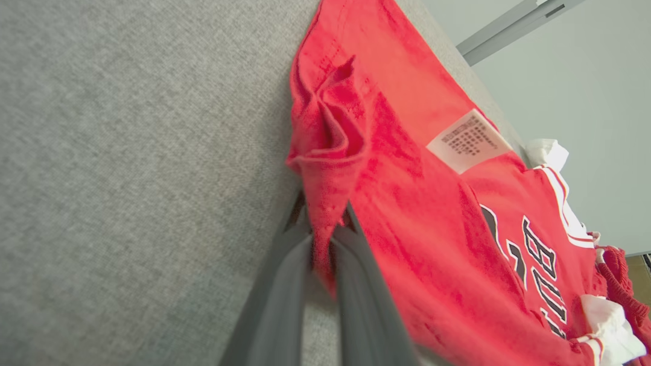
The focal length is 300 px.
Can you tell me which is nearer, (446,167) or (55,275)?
(55,275)

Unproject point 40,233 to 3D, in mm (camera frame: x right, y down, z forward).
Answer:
(-69, 12, 66)

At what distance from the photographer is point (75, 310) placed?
0.068 m

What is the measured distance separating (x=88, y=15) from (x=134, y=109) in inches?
1.29

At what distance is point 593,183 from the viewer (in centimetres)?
84.2

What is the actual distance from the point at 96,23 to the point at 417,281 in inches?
6.04

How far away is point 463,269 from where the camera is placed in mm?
152

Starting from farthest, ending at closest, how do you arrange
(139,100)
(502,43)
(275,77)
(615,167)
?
(615,167) > (502,43) > (275,77) > (139,100)

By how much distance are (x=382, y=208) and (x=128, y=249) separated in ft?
0.314

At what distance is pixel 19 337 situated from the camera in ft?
0.201

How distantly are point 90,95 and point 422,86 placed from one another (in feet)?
0.598

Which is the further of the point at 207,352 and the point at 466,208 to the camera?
the point at 466,208

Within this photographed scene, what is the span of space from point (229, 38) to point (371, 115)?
71 millimetres

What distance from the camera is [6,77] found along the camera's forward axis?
0.219ft

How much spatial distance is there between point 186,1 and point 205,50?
0.069ft

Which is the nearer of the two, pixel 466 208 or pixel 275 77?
pixel 275 77

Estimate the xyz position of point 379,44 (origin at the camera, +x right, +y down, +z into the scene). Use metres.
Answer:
(0.033, -0.086, 0.180)

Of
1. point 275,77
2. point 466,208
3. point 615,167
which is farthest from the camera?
point 615,167

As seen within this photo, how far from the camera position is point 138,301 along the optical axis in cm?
7.7

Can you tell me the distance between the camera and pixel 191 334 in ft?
0.274

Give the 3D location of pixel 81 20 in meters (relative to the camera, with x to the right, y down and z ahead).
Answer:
(-0.073, -0.049, 0.080)

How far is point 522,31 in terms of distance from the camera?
1.974 ft

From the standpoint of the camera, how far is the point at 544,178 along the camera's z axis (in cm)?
30.0
